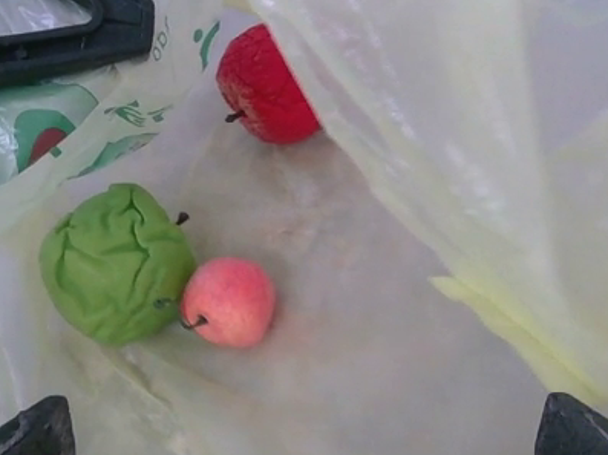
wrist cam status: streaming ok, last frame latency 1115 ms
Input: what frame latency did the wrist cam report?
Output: 1115 ms
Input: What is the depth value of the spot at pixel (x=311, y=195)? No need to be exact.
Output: 32cm.
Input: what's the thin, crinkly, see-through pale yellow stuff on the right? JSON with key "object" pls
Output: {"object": "plastic bag"}
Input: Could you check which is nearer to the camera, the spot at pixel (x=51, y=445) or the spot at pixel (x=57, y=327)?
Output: The spot at pixel (x=51, y=445).
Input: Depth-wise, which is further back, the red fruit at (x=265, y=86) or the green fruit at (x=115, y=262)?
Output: The red fruit.
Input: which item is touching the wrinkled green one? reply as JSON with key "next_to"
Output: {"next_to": "small pink fruit"}
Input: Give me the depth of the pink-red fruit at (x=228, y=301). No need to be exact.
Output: 26cm.
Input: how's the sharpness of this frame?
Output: a bit soft, low detail
